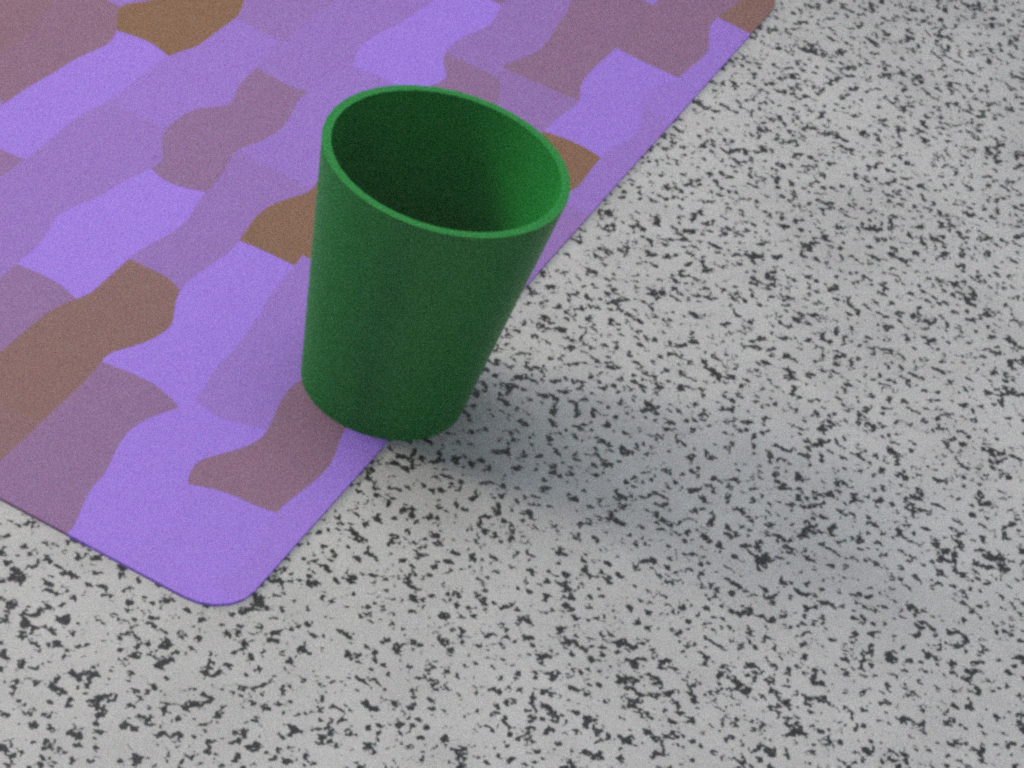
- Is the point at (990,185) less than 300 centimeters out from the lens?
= Yes
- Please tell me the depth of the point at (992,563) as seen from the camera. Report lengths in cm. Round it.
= 91
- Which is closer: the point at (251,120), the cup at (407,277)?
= cup at (407,277)
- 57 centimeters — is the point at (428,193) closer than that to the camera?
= No
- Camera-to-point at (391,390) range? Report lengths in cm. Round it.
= 86
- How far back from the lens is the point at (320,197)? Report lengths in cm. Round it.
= 84
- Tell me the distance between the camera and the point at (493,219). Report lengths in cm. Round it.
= 89
